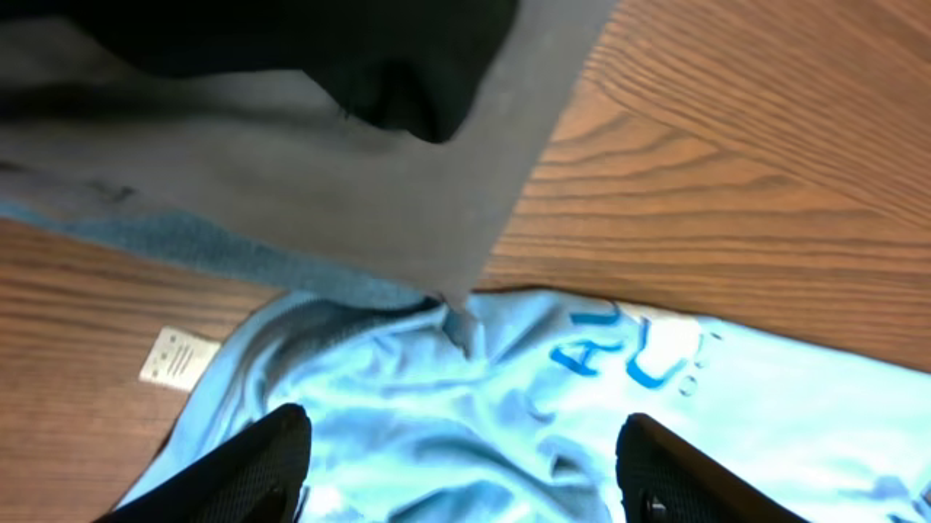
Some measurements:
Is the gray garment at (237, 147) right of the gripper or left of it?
left
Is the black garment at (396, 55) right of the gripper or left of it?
left
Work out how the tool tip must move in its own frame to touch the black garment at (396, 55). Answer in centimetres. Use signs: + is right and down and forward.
(-1.3, -6.8, 2.7)
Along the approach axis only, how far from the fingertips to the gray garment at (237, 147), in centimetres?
3.8
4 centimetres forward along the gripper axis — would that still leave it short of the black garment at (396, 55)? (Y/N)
N.
